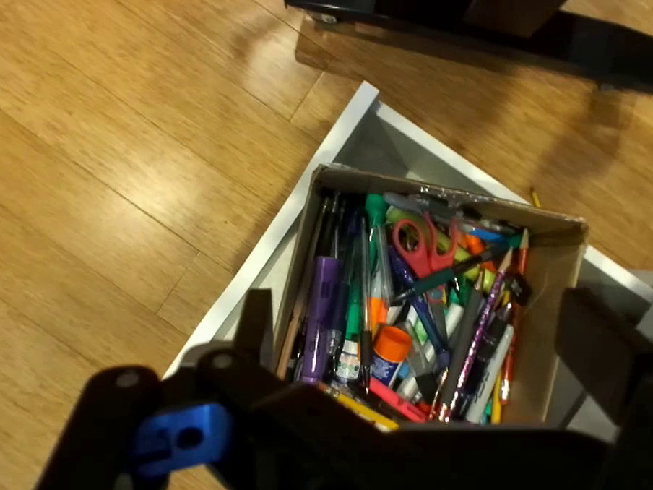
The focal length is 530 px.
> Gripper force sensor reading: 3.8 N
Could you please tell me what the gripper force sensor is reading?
The gripper force sensor is reading 3.8 N.
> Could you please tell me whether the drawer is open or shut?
The drawer is open.
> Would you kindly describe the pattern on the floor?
Wood grain in long planks
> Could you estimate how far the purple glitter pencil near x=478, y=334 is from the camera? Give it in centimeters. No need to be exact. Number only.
43
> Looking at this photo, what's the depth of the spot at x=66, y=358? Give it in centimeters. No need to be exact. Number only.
93
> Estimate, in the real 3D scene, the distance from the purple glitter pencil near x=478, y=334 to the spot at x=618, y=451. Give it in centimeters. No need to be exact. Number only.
36
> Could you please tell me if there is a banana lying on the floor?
No, there isn't.
